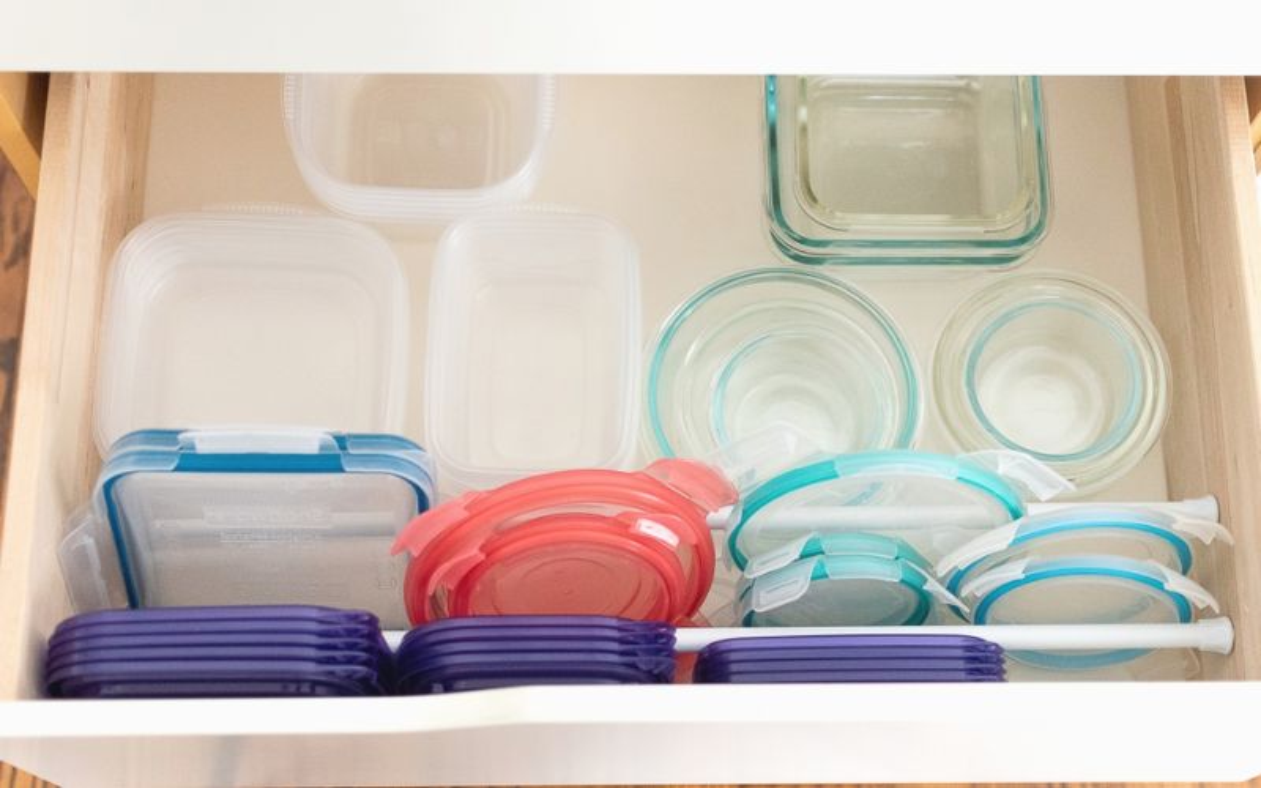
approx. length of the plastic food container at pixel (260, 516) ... 16 centimeters
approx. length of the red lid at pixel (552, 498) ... 16 centimeters
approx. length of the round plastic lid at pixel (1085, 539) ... 14 centimeters
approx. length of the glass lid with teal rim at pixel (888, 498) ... 16 centimeters
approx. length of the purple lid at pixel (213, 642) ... 15 centimeters
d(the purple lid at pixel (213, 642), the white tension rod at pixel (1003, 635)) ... 38 centimeters
